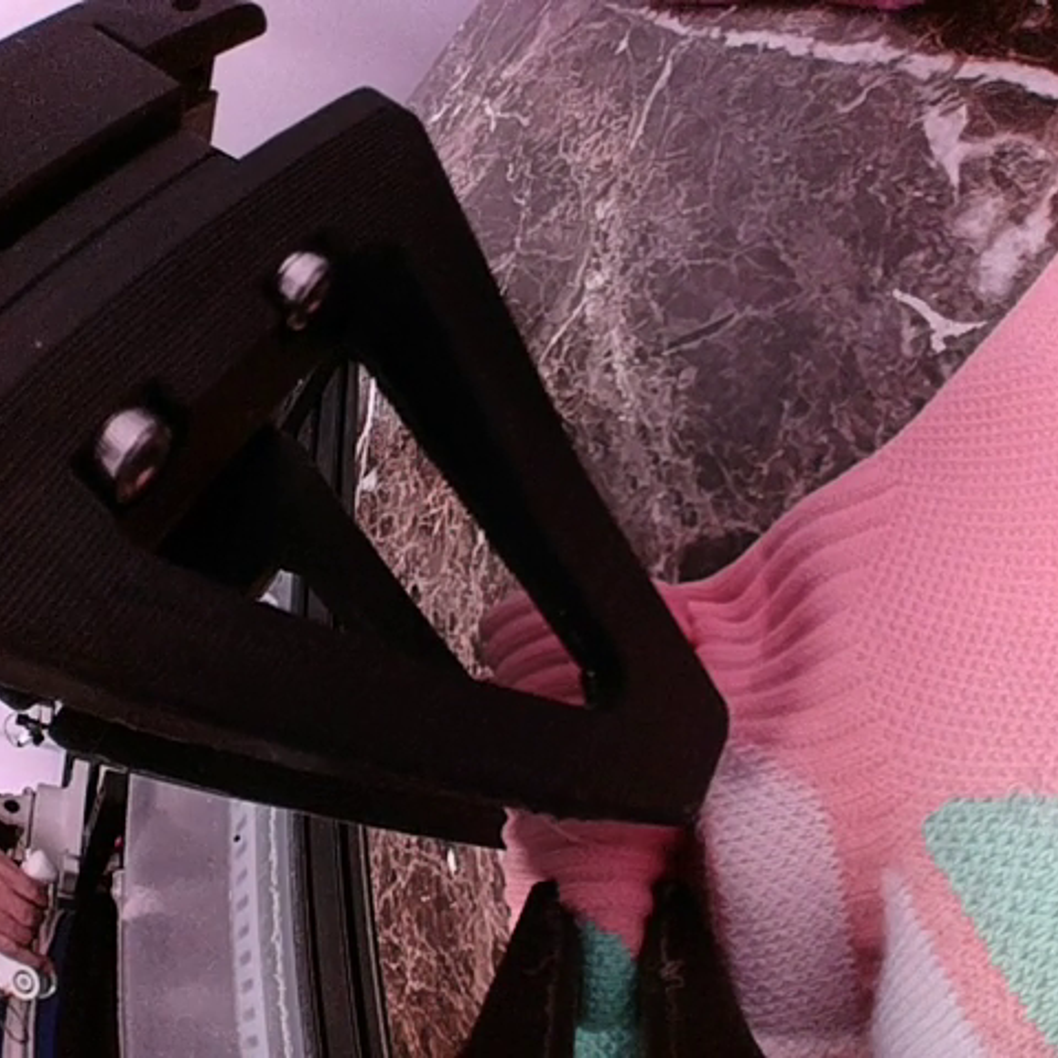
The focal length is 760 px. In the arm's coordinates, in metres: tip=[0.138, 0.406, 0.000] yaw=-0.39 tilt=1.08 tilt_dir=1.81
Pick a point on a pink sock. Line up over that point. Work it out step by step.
Pink sock: pixel (1028, 554)
Going straight down, the gripper lands at: (612, 913)
Offset right in the picture ≈ 0.058 m
Offset up in the picture ≈ 0.039 m
Picture right, in the arm's axes = (cos(yaw), sin(yaw)) = (cos(-0.39), sin(-0.39)) = (0.925, -0.380)
Picture up, in the arm's axes = (-sin(yaw), cos(yaw)) = (0.380, 0.925)
Move = offset right · picture right + offset up · picture up = 0.058 · (0.925, -0.380) + 0.039 · (0.380, 0.925) = (0.068, 0.014) m
Goal = tip + move = (0.138, 0.406) + (0.068, 0.014) = (0.206, 0.420) m
Distance to move = √(0.068² + 0.014²) = 0.069 m
Lined up to begin with (within 0.02 m)? 0.069 ≥ 0.02, so no
